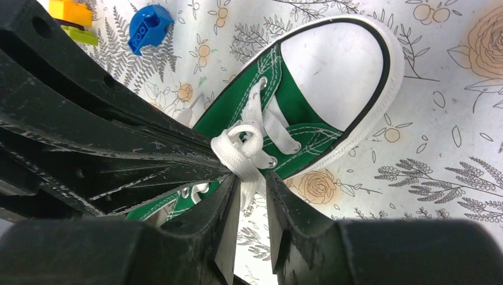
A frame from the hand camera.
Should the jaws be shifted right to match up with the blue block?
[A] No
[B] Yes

[A] No

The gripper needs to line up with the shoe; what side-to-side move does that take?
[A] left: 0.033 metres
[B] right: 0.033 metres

[B] right: 0.033 metres

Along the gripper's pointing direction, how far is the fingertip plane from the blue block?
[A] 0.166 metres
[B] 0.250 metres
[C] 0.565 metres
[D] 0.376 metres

[A] 0.166 metres

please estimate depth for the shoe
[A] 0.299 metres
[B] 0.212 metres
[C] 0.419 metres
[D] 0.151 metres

[D] 0.151 metres

